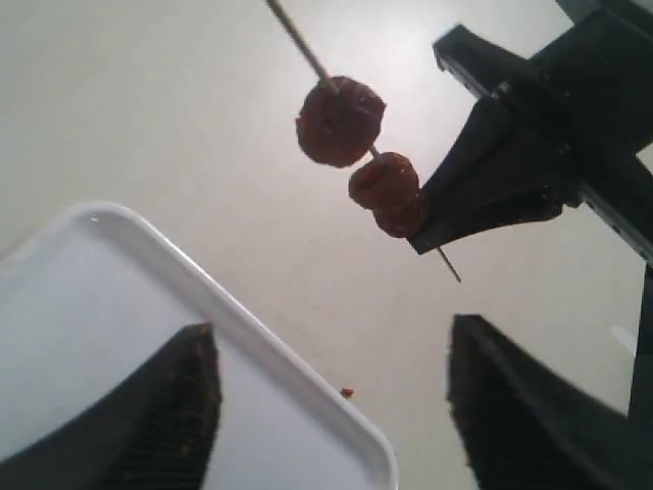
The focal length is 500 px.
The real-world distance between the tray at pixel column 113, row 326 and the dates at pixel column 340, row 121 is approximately 7.5 inches.
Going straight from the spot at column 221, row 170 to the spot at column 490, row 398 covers 10.9 inches.
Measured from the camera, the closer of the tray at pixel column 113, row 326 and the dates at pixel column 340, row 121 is the dates.
